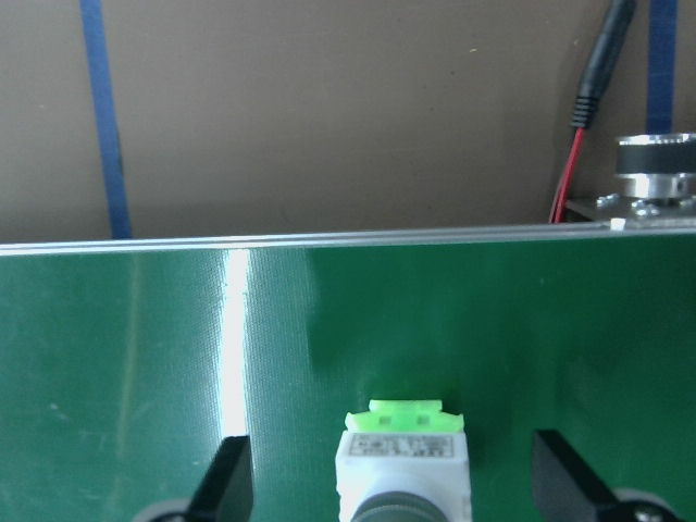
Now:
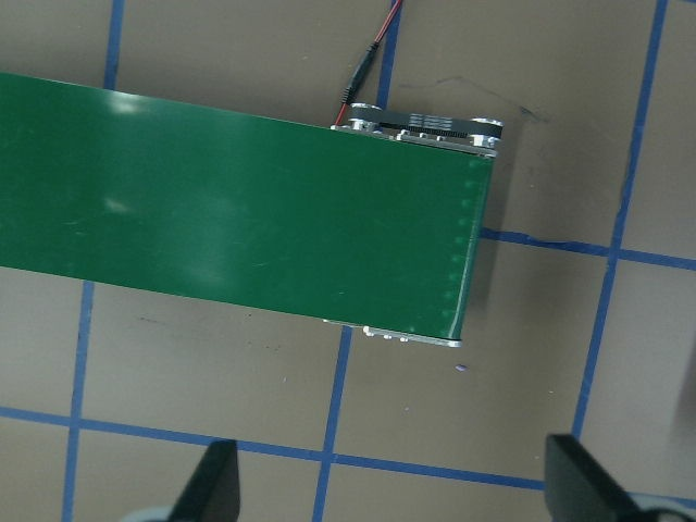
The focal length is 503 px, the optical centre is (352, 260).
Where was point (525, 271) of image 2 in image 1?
out of view
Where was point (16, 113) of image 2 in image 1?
out of view
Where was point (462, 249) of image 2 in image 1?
out of view
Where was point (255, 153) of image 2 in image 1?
[437, 319]
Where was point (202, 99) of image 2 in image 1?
[287, 184]
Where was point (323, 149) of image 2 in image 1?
[607, 280]
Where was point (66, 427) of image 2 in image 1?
out of view
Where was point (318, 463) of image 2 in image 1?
out of view
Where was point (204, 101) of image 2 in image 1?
[292, 187]
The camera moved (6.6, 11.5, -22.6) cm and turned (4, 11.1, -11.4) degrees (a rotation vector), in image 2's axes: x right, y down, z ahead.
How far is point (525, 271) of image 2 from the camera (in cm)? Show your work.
In image 1: out of view, so can't triangulate
Depth ≈ 47.5 cm
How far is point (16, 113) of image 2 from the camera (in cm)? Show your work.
In image 1: out of view, so can't triangulate
Depth ≈ 38.3 cm
